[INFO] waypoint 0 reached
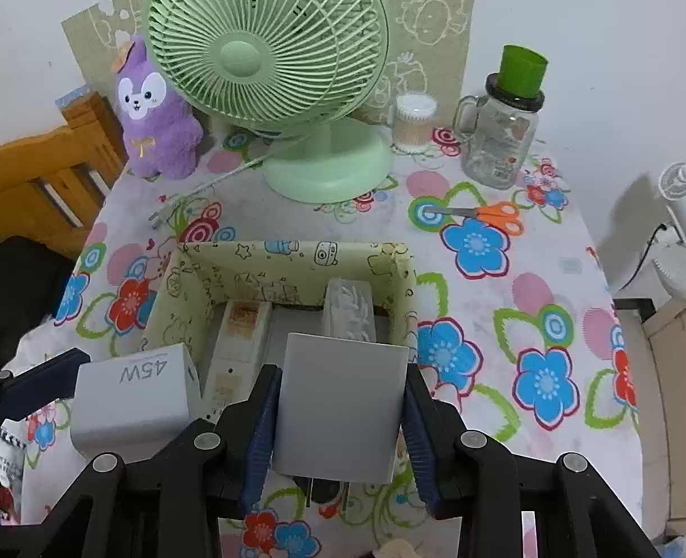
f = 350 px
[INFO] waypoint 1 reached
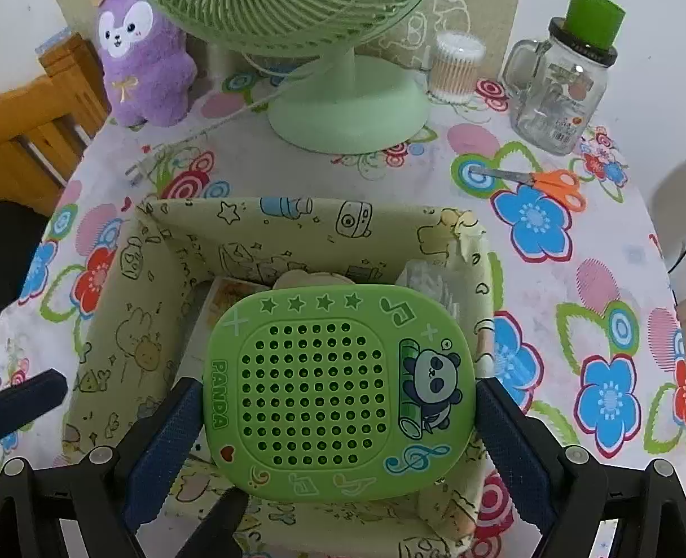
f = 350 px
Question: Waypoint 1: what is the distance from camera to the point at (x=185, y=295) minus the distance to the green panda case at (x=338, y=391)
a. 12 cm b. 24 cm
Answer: a. 12 cm

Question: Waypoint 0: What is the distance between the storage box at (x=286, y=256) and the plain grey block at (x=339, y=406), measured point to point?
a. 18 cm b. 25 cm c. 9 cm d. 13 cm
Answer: a. 18 cm

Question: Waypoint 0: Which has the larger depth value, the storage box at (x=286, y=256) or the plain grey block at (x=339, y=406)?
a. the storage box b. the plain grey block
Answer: a. the storage box

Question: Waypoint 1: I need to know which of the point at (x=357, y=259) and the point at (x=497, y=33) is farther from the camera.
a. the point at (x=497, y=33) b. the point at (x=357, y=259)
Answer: a. the point at (x=497, y=33)

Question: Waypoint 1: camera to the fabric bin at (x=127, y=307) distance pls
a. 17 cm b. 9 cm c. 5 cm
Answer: a. 17 cm

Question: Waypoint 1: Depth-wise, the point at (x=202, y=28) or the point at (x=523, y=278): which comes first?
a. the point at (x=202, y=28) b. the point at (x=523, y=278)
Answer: a. the point at (x=202, y=28)

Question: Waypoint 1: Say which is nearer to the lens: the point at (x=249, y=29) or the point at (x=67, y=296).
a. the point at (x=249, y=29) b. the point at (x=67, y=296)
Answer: a. the point at (x=249, y=29)

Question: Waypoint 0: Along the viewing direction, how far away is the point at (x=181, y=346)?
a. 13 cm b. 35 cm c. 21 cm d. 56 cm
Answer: a. 13 cm

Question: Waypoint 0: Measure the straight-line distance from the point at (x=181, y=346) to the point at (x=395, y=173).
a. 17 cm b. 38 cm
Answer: b. 38 cm

